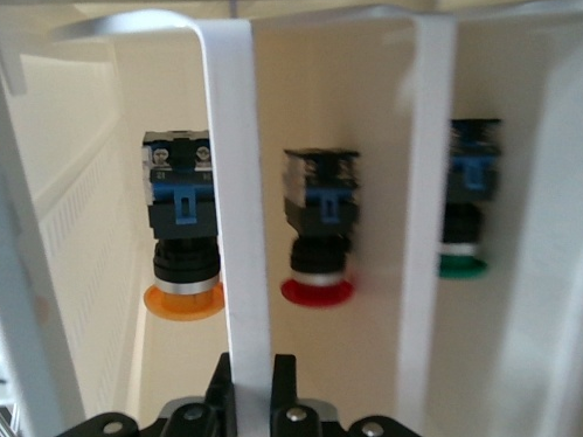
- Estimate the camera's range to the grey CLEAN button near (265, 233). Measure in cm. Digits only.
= Grey CLEAN button not found
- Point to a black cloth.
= No black cloth in this image
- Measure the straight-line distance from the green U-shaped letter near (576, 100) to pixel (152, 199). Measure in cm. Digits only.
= Green U-shaped letter not found
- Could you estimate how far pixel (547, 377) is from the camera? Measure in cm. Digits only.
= 19.5
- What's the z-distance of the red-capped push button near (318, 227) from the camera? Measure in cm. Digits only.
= 22.1
